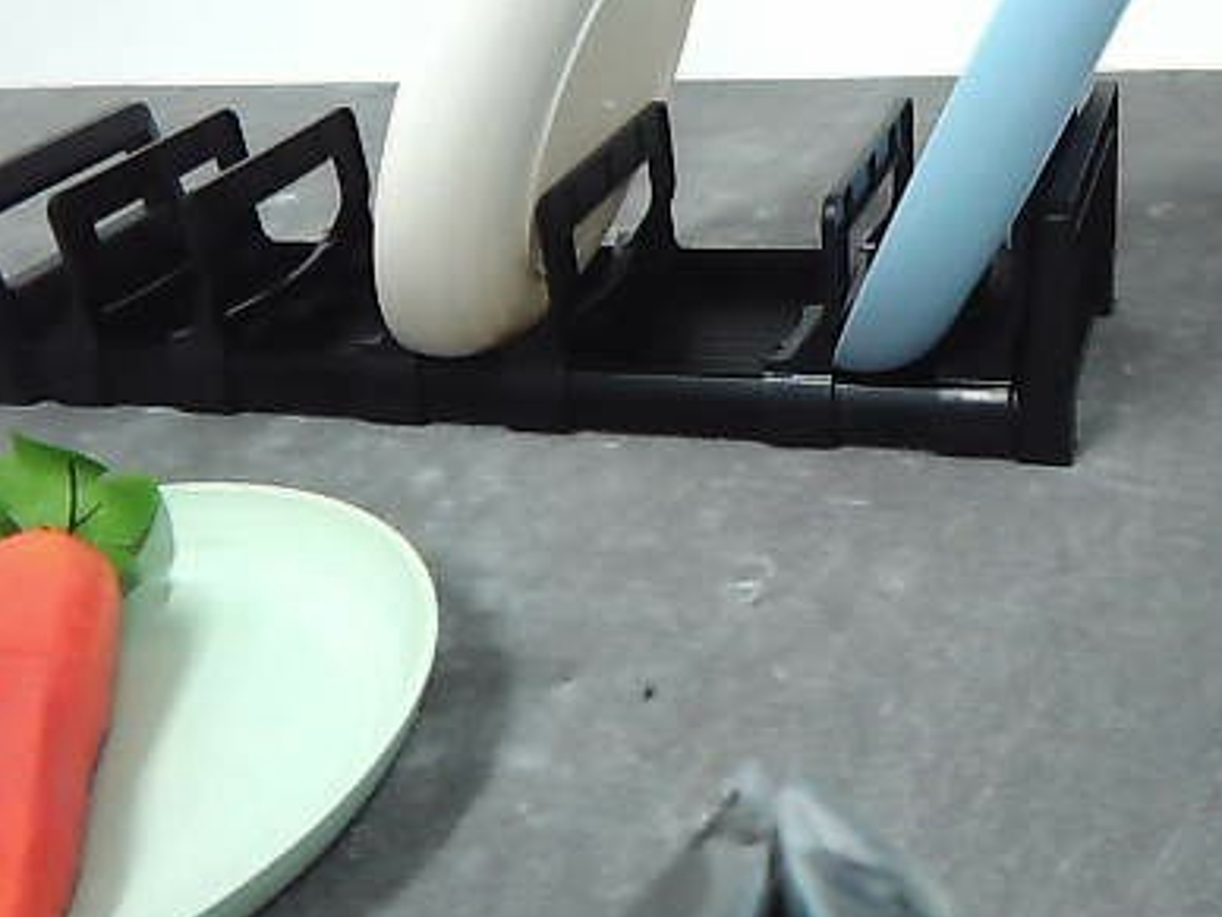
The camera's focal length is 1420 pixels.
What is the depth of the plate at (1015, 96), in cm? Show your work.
True span ≈ 2.8 cm
Edge pixels: (974, 56), (1072, 107)
Span in pixels = √((1072 − 974)² + (107 − 56)²) = 110 px
Distance = focal length × true span / span in pixels = 1420 × 2.8 / 110 = 36.1 cm
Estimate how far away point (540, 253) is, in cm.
44.7
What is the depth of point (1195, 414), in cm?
43.2
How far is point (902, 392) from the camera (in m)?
0.42
